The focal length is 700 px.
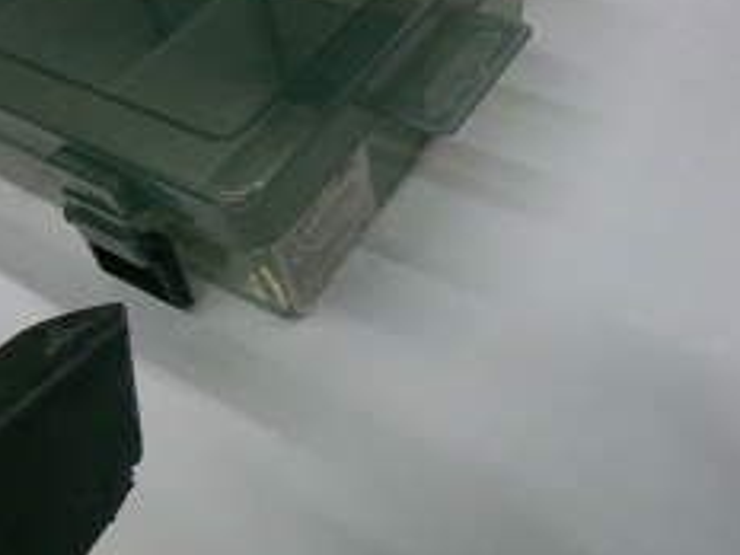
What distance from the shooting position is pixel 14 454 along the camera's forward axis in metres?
0.07

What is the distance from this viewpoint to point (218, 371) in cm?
16.2

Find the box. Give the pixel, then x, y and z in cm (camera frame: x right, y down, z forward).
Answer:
[135, 30], at (-7.0, -7.4, 21.3)

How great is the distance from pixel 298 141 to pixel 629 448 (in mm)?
91

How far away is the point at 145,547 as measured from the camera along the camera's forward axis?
14.1 cm

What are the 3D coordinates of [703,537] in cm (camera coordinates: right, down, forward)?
(6.4, 5.0, 12.8)

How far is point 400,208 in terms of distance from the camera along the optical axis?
183 mm

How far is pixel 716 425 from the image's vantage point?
140mm

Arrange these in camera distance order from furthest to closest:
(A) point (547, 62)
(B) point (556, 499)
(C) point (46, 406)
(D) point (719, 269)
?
(A) point (547, 62), (D) point (719, 269), (B) point (556, 499), (C) point (46, 406)

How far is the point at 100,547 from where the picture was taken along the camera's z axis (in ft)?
0.47

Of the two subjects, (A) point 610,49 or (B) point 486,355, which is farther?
(A) point 610,49

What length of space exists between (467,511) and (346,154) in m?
0.08

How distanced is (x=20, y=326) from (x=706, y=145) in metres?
0.18

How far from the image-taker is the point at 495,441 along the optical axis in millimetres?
144

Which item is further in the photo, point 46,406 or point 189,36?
point 189,36

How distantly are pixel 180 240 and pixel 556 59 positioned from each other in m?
0.13

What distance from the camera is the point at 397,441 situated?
147 millimetres

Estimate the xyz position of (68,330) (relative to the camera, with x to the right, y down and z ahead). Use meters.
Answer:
(-0.034, 0.006, 0.080)
